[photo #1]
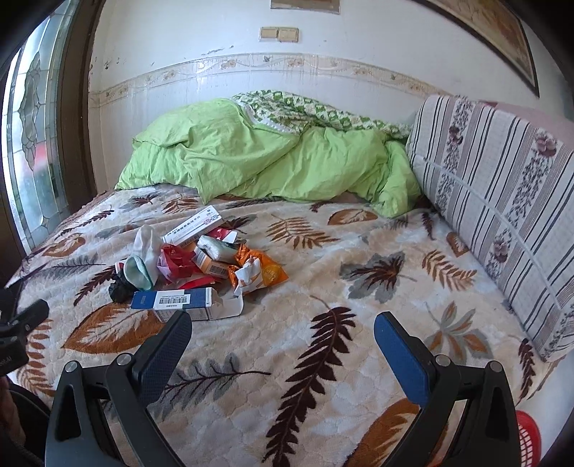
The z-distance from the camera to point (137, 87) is 69.8 cm.
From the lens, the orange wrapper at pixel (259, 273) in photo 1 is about 29.3 cm away.
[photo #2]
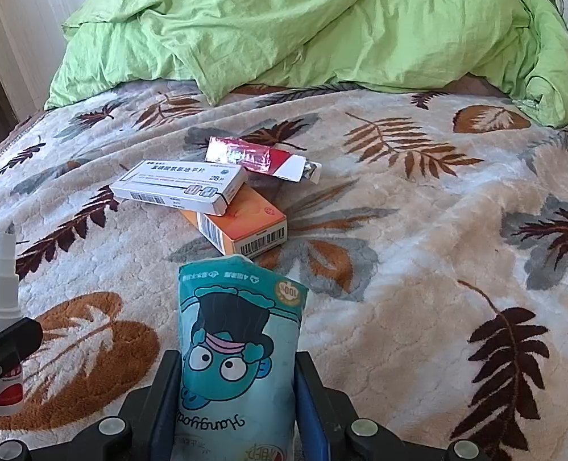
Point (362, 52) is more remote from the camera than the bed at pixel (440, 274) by 28.1 cm.
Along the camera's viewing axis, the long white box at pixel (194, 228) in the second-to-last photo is 35.0 cm out.
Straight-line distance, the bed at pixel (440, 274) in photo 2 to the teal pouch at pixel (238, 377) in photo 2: 17.2 cm.
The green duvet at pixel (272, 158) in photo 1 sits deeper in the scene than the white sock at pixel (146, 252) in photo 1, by 34.4 cm.
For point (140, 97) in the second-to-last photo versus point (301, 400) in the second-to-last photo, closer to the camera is point (301, 400) in the second-to-last photo.
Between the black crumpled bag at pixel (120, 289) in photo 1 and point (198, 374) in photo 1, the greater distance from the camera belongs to the black crumpled bag at pixel (120, 289) in photo 1.
